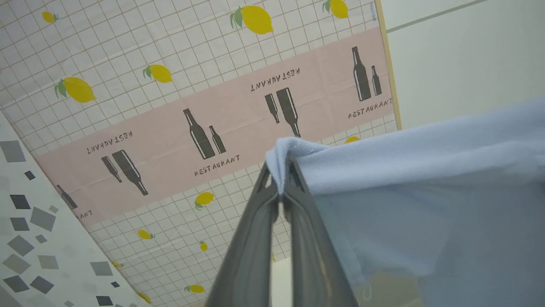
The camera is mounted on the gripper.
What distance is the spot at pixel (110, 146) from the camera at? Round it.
From where the picture was taken, the spot at pixel (110, 146) is about 66 centimeters away.
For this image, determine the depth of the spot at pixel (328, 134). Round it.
The distance from the camera to the spot at pixel (328, 134) is 74 centimeters.
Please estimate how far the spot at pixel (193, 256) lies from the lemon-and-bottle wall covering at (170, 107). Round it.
A string stretched from the spot at pixel (193, 256) to the lemon-and-bottle wall covering at (170, 107) would measure 60 centimeters.
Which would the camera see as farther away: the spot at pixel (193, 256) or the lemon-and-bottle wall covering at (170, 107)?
Of the spot at pixel (193, 256) and the lemon-and-bottle wall covering at (170, 107), the one sitting further away is the spot at pixel (193, 256).
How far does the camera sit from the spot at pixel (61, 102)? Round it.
The spot at pixel (61, 102) sits 60 centimeters from the camera.
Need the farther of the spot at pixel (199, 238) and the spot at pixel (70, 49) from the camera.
Given the spot at pixel (199, 238) and the spot at pixel (70, 49), the farther one from the lens is the spot at pixel (199, 238).
